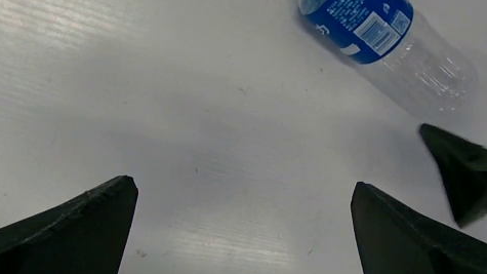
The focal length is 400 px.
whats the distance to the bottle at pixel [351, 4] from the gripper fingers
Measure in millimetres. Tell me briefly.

About 200 mm.

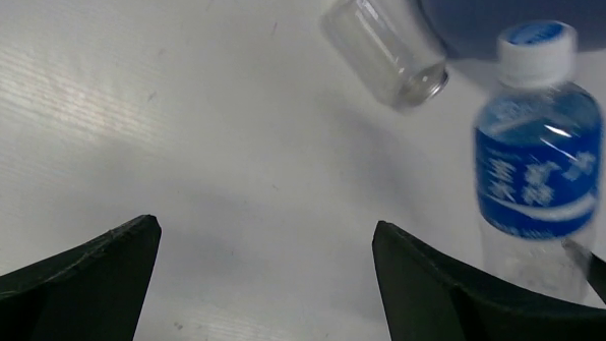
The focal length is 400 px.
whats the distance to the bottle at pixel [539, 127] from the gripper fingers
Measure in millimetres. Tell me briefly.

About 161 mm.

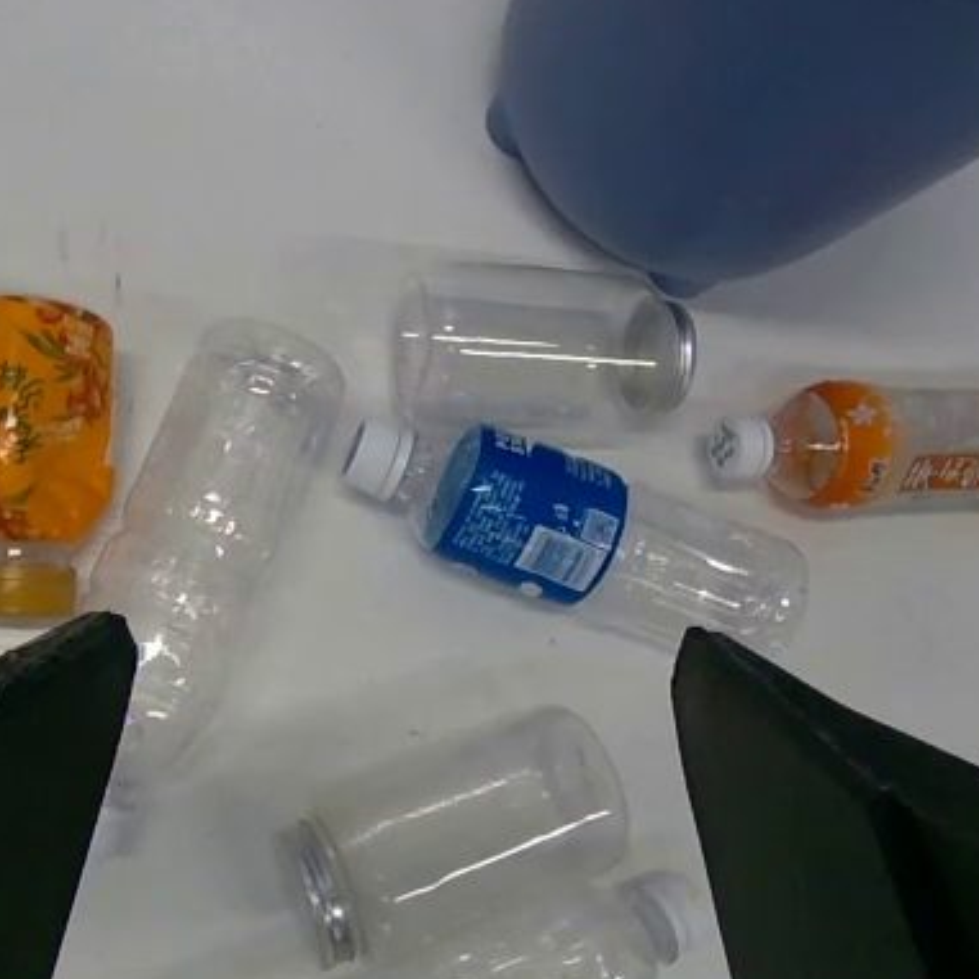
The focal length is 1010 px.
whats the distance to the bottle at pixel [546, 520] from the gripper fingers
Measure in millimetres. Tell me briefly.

About 263 mm.

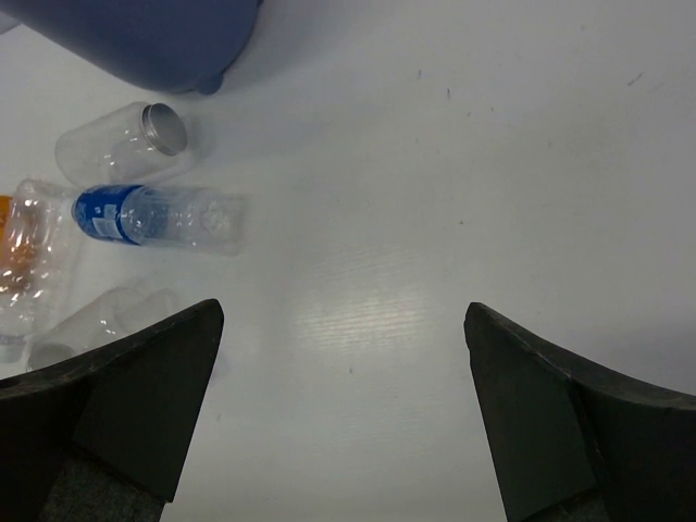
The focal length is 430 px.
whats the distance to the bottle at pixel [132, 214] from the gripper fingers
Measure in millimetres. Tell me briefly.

About 344 mm.

